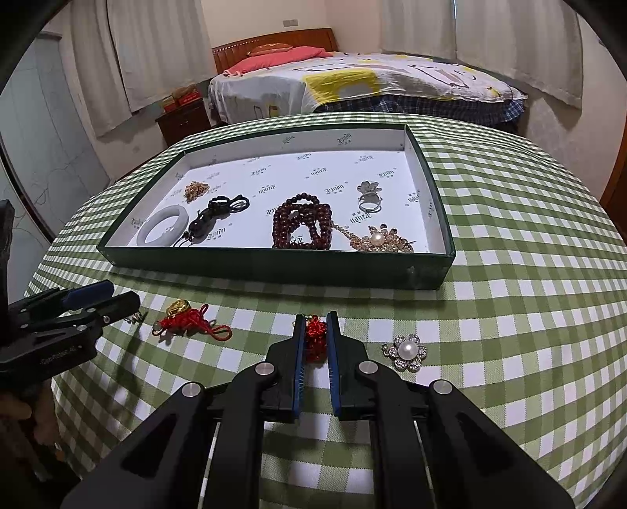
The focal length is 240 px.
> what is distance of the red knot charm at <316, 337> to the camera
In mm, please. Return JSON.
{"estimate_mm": 122}
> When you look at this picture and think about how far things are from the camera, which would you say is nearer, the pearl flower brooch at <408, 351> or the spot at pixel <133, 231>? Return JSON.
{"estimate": "pearl flower brooch at <408, 351>"}
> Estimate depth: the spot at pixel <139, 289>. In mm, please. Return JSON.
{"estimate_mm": 178}
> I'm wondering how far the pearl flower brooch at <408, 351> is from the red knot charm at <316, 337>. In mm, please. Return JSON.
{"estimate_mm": 50}
